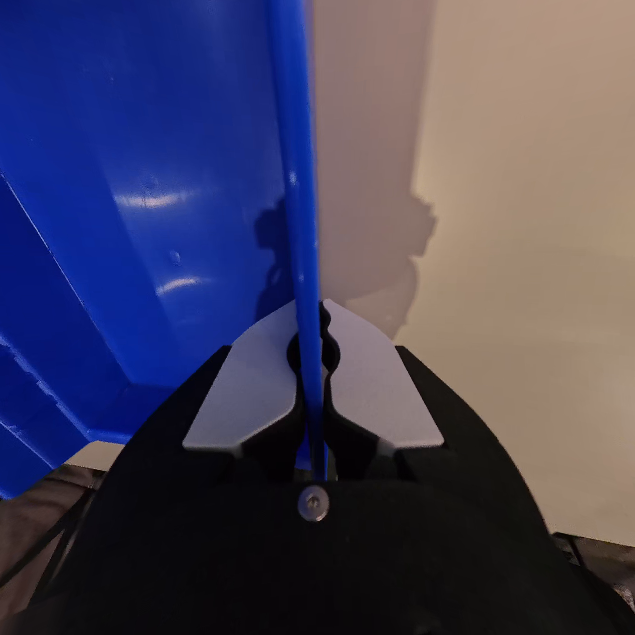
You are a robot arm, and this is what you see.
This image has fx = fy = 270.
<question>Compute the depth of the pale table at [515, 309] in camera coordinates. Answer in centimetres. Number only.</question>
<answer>16.0</answer>
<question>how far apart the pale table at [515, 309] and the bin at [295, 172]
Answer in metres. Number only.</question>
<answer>0.165</answer>
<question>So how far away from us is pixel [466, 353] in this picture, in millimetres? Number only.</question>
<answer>183</answer>
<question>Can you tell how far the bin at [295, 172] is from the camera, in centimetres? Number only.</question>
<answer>5.3</answer>
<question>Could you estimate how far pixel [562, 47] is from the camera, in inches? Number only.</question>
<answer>3.9</answer>
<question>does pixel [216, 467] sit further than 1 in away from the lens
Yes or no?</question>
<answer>yes</answer>
